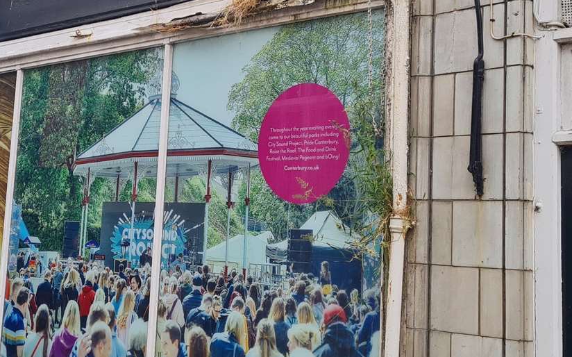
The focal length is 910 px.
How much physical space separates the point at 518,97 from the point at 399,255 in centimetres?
103

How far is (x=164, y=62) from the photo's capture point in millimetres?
6474

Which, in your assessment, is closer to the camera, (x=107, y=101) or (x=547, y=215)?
(x=547, y=215)

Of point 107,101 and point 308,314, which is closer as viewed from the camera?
point 308,314

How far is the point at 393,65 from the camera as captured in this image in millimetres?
5115

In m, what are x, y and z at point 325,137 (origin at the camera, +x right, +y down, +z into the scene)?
(0.23, -0.25, 5.51)

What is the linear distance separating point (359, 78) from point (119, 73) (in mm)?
2263

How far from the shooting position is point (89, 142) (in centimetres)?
703

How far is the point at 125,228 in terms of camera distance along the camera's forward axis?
665 centimetres

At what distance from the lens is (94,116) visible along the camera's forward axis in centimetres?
703

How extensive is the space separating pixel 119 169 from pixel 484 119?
2.98 m

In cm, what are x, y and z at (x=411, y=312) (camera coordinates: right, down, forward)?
(66, 71, 504)

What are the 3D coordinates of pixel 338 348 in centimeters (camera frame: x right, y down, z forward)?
(29, 95, 530)

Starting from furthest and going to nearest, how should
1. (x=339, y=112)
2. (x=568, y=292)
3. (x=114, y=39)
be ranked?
1. (x=114, y=39)
2. (x=339, y=112)
3. (x=568, y=292)

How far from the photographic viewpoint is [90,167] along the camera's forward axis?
7.00 m

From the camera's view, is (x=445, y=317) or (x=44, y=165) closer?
(x=445, y=317)

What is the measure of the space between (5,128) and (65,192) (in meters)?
1.11

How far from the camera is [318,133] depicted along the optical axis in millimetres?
5541

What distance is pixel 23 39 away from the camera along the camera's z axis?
754cm

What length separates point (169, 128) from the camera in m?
6.42

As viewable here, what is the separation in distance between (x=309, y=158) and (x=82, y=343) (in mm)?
2482

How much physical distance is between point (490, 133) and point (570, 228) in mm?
606

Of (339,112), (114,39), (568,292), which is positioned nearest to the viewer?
(568,292)
